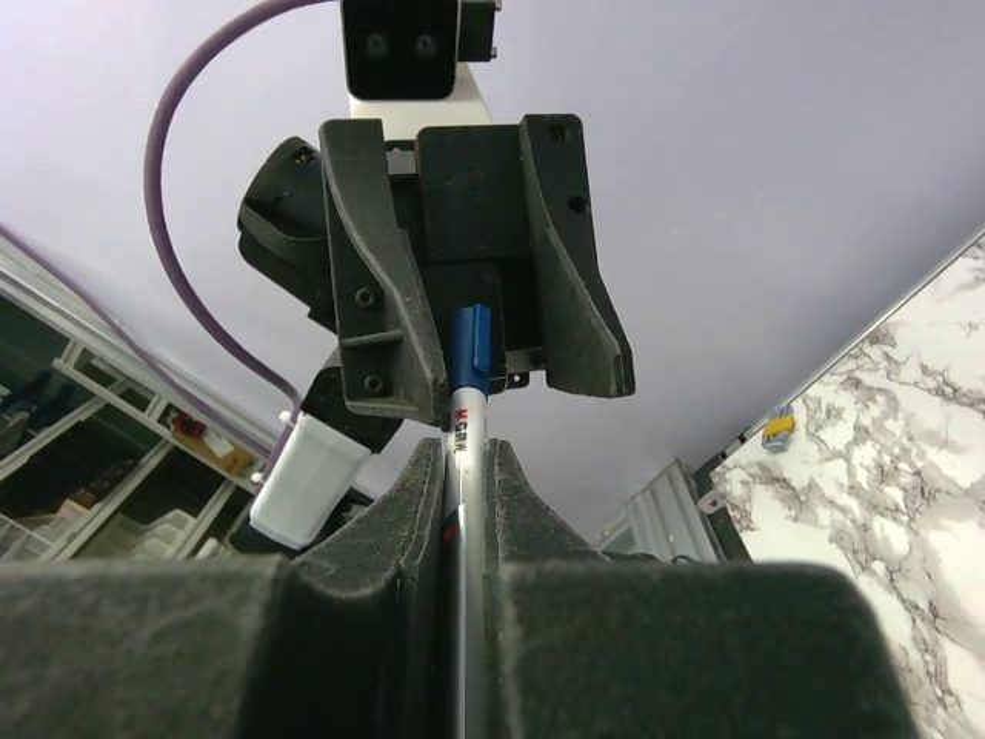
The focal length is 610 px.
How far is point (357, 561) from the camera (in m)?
0.080
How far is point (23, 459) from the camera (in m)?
2.181
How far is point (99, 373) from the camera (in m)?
2.405
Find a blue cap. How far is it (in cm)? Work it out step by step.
Pixel: (473, 322)
Edge pixels: (451, 347), (490, 349)
Size in pixels = √((490 - 451)² + (349 - 347)²) = 39 px
Real size ≈ 1.1 cm
Distance from the camera = focal length · real size / size in pixels = 610 · 1.1 / 39 = 17.2 cm
